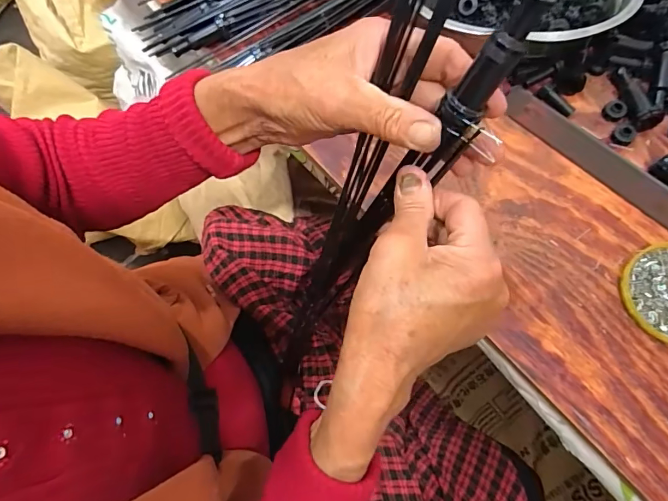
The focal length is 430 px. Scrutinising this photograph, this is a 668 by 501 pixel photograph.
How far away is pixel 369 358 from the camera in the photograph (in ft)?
0.739

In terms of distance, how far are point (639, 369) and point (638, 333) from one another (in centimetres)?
2.8

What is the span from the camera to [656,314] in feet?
1.180

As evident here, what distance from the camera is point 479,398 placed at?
3.454 ft

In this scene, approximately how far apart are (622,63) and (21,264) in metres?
0.521

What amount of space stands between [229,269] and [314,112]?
321mm

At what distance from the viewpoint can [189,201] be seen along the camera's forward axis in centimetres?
106.3

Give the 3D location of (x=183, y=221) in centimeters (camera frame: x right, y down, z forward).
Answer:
(-39.1, -7.4, 111.4)

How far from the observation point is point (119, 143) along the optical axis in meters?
0.302

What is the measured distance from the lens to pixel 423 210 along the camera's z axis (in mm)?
257

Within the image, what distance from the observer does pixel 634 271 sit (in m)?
0.371

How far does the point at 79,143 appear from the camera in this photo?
0.307 m

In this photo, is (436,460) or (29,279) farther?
(436,460)

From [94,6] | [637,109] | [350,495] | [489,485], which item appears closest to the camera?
[350,495]

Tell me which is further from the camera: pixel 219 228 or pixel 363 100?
pixel 219 228

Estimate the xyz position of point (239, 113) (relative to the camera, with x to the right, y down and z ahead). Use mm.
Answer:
(-60, -87, 274)

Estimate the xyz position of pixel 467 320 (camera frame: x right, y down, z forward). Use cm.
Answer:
(7.0, 3.7, 23.1)

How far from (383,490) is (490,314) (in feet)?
1.071

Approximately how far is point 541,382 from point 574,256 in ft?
0.376

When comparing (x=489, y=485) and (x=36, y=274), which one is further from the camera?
(x=489, y=485)

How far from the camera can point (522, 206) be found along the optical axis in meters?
0.404

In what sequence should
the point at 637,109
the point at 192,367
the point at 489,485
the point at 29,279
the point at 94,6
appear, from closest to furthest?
the point at 29,279 < the point at 192,367 < the point at 637,109 < the point at 489,485 < the point at 94,6

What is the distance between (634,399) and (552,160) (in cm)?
21.6
